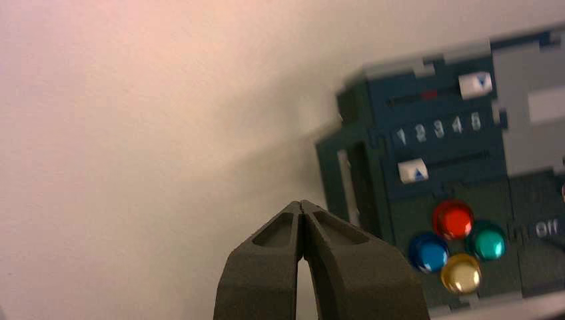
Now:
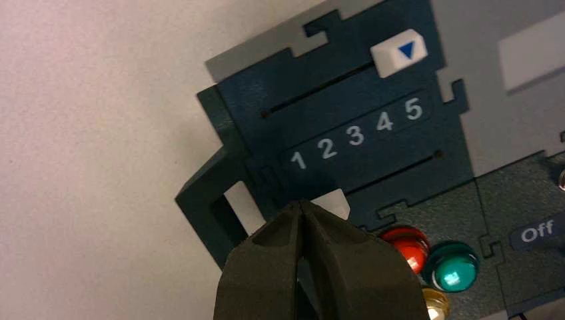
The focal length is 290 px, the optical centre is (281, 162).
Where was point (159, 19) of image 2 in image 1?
[303, 47]
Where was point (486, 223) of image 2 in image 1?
[512, 212]
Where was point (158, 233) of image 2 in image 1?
[244, 198]
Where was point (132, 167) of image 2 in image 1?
[246, 140]
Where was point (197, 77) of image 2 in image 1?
[315, 88]
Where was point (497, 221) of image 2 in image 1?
[520, 212]
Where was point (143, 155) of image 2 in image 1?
[258, 133]
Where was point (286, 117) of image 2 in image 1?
[401, 107]
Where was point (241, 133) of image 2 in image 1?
[372, 110]
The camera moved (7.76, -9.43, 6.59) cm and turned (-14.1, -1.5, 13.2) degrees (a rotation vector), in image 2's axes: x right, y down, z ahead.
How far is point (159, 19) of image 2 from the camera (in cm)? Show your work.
Match in image 1: (303, 47)
Lens distortion: small
Corrected for the turn = (303, 47) rotated by (14.1, 1.5, -13.2) degrees = (275, -50)
Disparity in x = 275 - 159 = 116 px
Pixels from centre = 275 - 281 = -6 px
Depth = (focal length * move right - pixels from centre * move ahead) / disparity = (290 * 7.76 - (-6) * 6.59) / 116 = (2250.4 - (-39.54)) / 116 = 2289.94 / 116 = 19.7 cm
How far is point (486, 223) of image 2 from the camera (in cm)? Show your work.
Match in image 1: (512, 212)
Lens distortion: small
Corrected for the turn = (512, 212) rotated by (14.1, 1.5, -13.2) degrees = (524, 84)
Disparity in y = 84 - 223 = -139 px
Pixels from centre = 84 - 162 = -78 px
Depth = (focal length * move down - pixels from centre * move ahead) / disparity = (290 * (-9.43) - (-78) * 6.59) / (-139) = (-2734.7 - (-514.02)) / (-139) = -2220.68 / (-139) = 16.0 cm
